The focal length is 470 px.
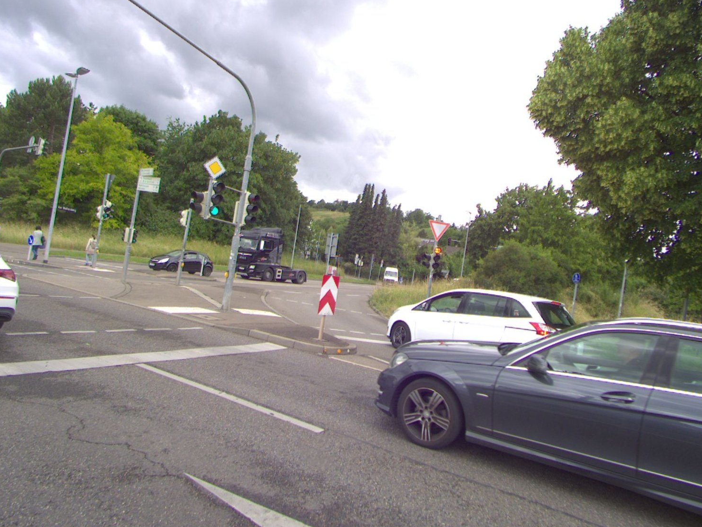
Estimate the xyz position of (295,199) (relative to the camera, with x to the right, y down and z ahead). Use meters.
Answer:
(-8.98, -9.82, 76.04)

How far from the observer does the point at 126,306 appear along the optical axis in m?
11.1

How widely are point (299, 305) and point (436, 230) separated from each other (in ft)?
20.0

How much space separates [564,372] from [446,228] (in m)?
14.5

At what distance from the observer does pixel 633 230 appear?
11.2 metres

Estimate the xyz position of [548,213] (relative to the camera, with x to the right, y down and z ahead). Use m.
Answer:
(15.52, -3.81, 36.78)

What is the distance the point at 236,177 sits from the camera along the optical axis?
56.1 m

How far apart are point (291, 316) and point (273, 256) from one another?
20353 mm

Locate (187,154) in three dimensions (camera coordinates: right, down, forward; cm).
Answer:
(-1940, -1244, 5622)

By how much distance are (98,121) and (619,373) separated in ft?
177

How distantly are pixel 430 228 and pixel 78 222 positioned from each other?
44.0 m

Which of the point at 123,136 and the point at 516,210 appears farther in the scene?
the point at 123,136

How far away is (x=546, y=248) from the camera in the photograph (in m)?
33.4

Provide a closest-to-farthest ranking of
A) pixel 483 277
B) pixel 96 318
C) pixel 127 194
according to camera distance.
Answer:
pixel 96 318 < pixel 483 277 < pixel 127 194

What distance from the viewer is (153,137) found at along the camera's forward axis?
64.5 meters

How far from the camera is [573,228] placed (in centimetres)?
3319

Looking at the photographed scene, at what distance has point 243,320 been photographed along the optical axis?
36.6 ft

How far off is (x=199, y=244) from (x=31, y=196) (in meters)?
16.2

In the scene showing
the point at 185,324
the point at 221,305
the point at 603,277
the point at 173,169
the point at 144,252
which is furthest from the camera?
the point at 173,169

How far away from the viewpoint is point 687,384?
3.42 meters

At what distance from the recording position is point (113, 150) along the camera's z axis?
4888 cm

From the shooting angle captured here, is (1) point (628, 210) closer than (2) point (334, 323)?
Yes

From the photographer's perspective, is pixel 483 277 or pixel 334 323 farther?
pixel 483 277
